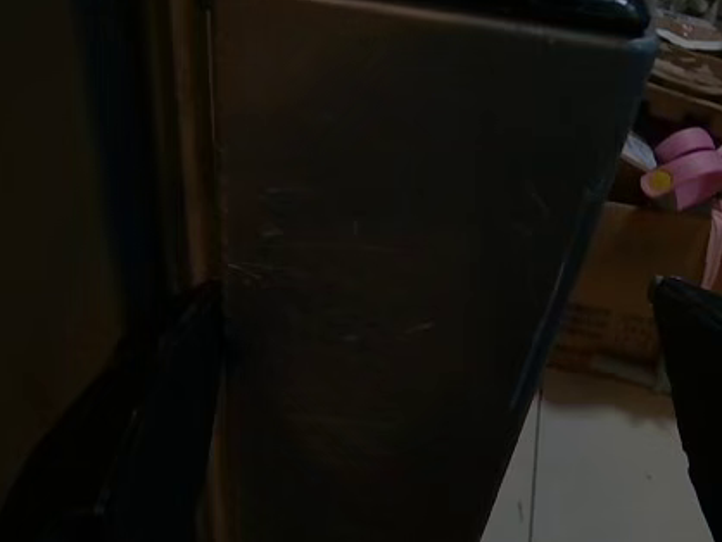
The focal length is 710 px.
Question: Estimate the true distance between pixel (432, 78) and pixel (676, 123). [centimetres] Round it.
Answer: about 92 cm

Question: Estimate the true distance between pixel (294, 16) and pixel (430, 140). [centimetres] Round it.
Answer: about 2 cm

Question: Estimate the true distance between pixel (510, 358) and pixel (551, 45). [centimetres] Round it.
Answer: about 5 cm

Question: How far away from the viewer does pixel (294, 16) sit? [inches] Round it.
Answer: about 3 in

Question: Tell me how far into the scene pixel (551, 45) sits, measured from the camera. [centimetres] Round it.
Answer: about 7 cm

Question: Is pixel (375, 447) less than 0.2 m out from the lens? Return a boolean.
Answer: true

